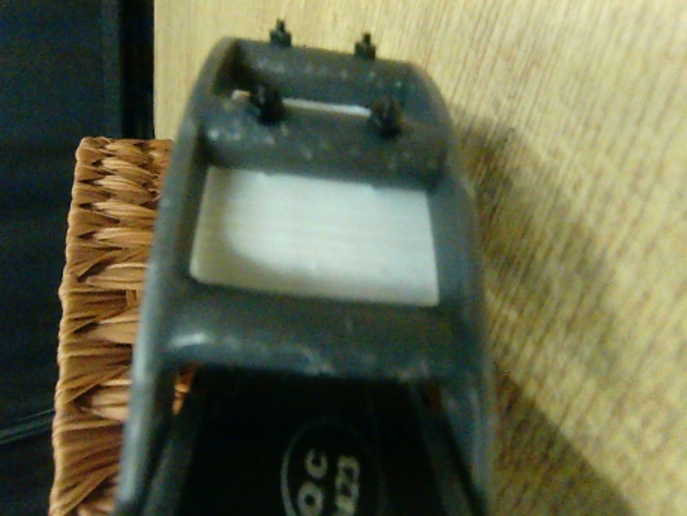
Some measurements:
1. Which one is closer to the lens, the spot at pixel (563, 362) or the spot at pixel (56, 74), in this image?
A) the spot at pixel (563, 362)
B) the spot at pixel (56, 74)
A
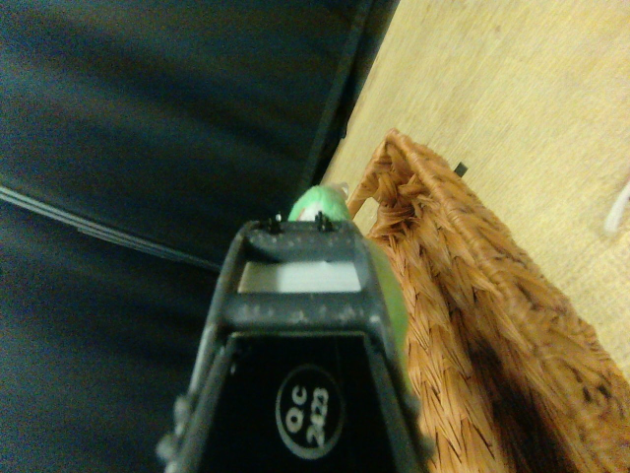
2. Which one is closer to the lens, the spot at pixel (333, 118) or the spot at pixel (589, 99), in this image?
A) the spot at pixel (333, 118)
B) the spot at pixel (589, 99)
B
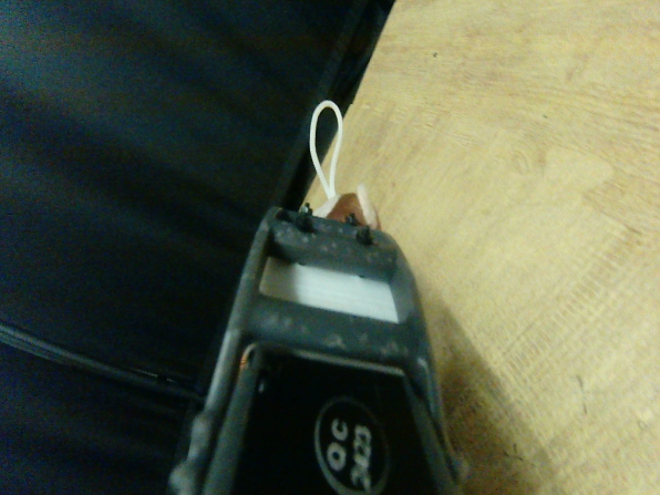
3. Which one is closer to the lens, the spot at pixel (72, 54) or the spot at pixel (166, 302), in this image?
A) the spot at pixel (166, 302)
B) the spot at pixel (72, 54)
B
